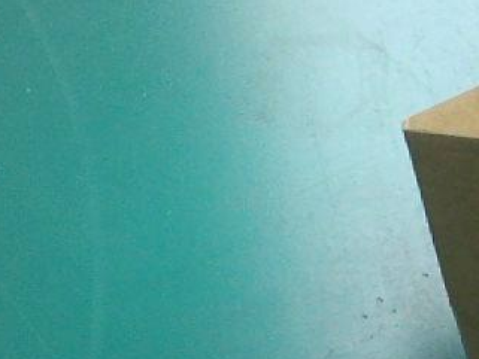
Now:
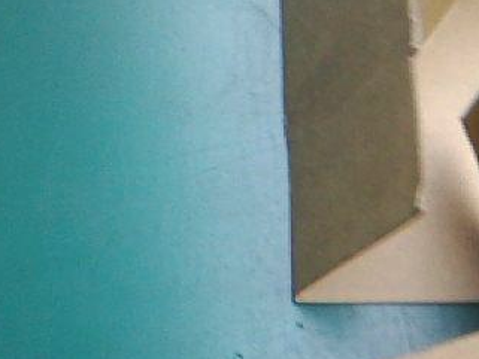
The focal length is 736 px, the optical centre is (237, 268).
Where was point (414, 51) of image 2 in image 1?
moved
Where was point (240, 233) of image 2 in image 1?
[375, 213]
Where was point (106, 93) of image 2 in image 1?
[264, 120]
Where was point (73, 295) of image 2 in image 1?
[252, 267]
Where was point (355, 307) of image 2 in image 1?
hidden
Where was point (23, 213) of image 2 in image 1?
[210, 212]
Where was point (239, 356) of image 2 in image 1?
[381, 303]
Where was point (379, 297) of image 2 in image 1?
out of view
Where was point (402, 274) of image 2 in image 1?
out of view
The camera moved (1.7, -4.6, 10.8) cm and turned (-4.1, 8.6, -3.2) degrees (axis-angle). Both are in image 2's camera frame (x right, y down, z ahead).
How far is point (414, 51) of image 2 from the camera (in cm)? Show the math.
Same point in image 1: it moved, so can't triangulate
Depth by eye ≈ 25.3 cm
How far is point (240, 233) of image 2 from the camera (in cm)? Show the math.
Same point in image 1: (375, 213)
Lens distortion: small
Without the rotation = (375, 213) rotated by (4.1, -8.6, 3.2) degrees = (268, 166)
Parallax in y = 166 − 233 = -67 px
Pixels from centre = 166 − 268 = -102 px
Depth = (focal length × move down − pixels from centre × move ahead) / parallax = (736 × (-4.6) − (-102) × 10.8) / (-67) = (-3385.6 − (-1101.6)) / (-67) = -2284 / (-67) = 34.1 cm
